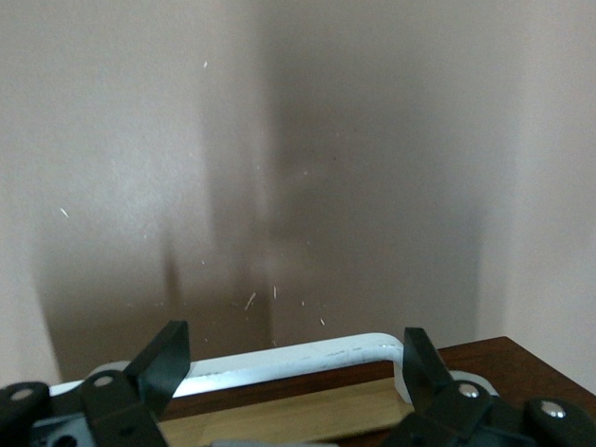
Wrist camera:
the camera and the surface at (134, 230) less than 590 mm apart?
yep
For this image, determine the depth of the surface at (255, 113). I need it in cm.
27.0 cm
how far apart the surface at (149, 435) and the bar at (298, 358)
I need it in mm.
76 mm
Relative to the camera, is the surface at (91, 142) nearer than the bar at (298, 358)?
nope
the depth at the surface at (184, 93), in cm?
25.9 cm
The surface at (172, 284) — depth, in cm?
28.6 cm
